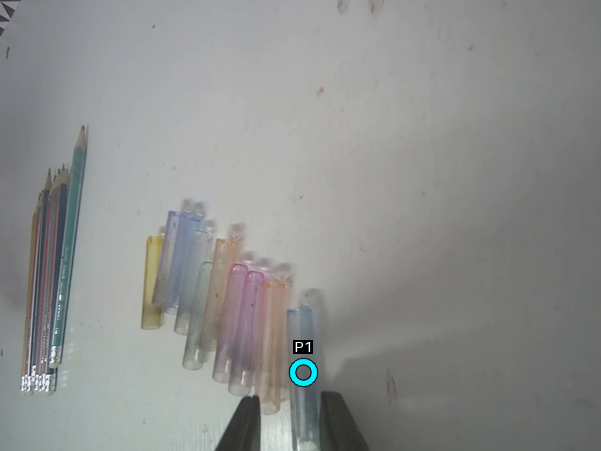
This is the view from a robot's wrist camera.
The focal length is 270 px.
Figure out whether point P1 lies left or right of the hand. right
